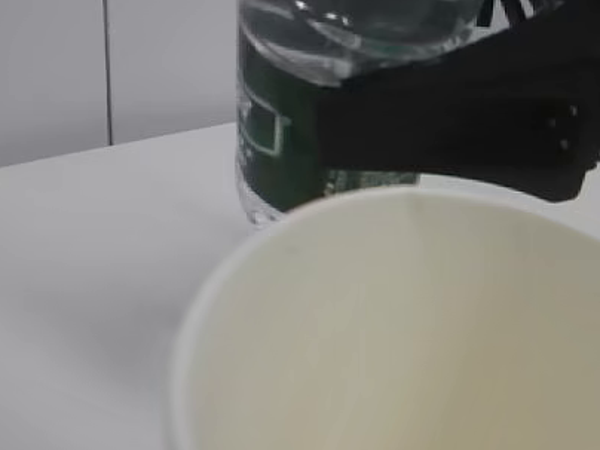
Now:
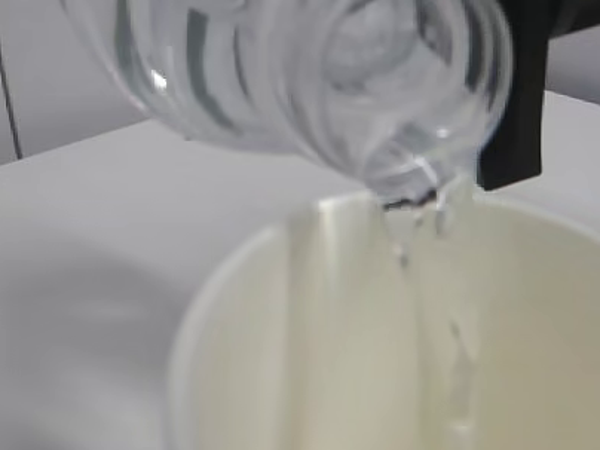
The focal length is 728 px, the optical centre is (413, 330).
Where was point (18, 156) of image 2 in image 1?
[109, 143]
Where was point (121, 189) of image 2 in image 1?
[201, 180]
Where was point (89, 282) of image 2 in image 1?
[173, 255]
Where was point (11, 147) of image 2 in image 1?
[104, 134]
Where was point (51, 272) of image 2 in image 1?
[139, 243]
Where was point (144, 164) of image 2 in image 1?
[222, 161]
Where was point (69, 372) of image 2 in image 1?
[155, 327]
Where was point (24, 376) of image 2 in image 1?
[116, 325]
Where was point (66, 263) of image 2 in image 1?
[152, 237]
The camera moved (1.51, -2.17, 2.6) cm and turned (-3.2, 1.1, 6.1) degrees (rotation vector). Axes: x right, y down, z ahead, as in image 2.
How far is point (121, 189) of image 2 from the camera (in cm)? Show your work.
Match in image 1: (201, 180)
Lens distortion: small
Without the rotation = (201, 180) rotated by (3.2, -1.1, -6.1) degrees = (166, 161)
Disparity in x = 166 - 121 = 45 px
Pixels from centre = 166 - 413 = -247 px
Depth = (focal length * move right - pixels from centre * move ahead) / disparity = (728 * 1.51 - (-247) * 2.6) / 45 = (1099.28 - (-642.2)) / 45 = 1741.48 / 45 = 38.7 cm
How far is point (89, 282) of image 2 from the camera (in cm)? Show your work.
Match in image 1: (173, 255)
Lens distortion: small
Without the rotation = (173, 255) rotated by (3.2, -1.1, -6.1) degrees = (147, 240)
Disparity in x = 147 - 89 = 58 px
Pixels from centre = 147 - 413 = -266 px
Depth = (focal length * move right - pixels from centre * move ahead) / disparity = (728 * 1.51 - (-266) * 2.6) / 58 = (1099.28 - (-691.6)) / 58 = 1790.88 / 58 = 30.9 cm
